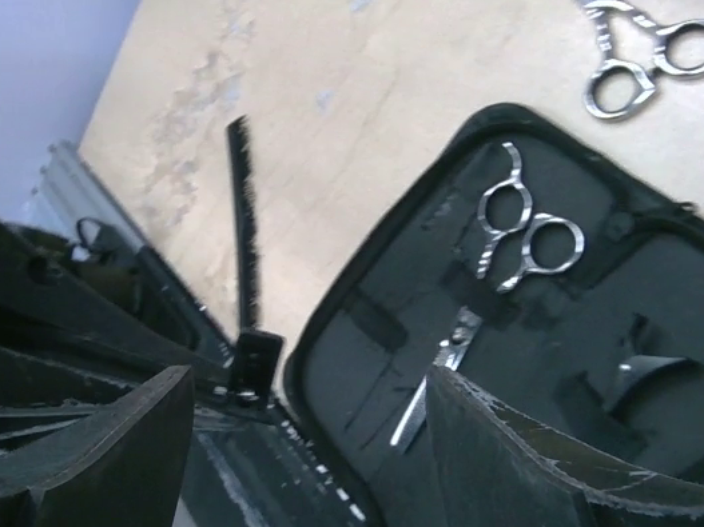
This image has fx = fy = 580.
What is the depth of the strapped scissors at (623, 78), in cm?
26.4
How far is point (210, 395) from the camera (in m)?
0.173
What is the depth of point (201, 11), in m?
0.529
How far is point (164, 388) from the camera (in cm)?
11.8
